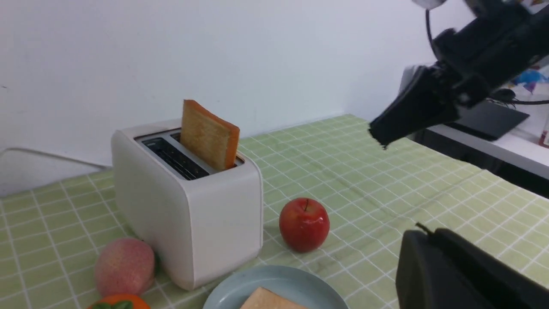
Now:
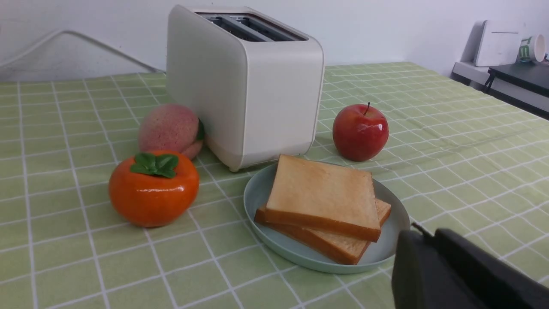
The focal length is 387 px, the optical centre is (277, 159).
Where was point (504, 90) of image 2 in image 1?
[438, 129]
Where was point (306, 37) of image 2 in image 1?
[242, 158]
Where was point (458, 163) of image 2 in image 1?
[396, 237]
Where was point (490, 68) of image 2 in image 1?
hidden
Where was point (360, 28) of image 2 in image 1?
[300, 93]
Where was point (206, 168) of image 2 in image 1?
[162, 290]
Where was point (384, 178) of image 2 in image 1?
[331, 273]
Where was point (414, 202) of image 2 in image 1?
[358, 298]
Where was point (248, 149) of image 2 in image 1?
[199, 274]
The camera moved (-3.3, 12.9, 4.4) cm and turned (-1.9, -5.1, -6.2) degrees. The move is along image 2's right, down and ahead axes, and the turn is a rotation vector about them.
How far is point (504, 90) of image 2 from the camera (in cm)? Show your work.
Same point in image 1: (438, 129)
Lens distortion: small
Without the rotation = (438, 129) rotated by (1.9, 5.1, 6.2) degrees = (484, 135)
Disparity in y = 135 − 90 = 45 px
Pixels from centre = 135 − 159 = -24 px
Depth = (focal length × move down − pixels from centre × move ahead) / disparity = (387 × 12.9 − (-24) × 4.4) / 45 = (4992.3 − (-105.6)) / 45 = 5097.9 / 45 = 113.3 cm
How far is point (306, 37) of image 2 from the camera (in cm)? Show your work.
Same point in image 1: (242, 158)
Lens distortion: small
Without the rotation = (242, 158) rotated by (1.9, 5.1, 6.2) degrees = (277, 143)
Disparity in y = 143 − 37 = 106 px
Pixels from centre = 143 − 159 = -16 px
Depth = (focal length × move down − pixels from centre × move ahead) / disparity = (387 × 12.9 − (-16) × 4.4) / 106 = (4992.3 − (-70.4)) / 106 = 5062.7 / 106 = 47.8 cm
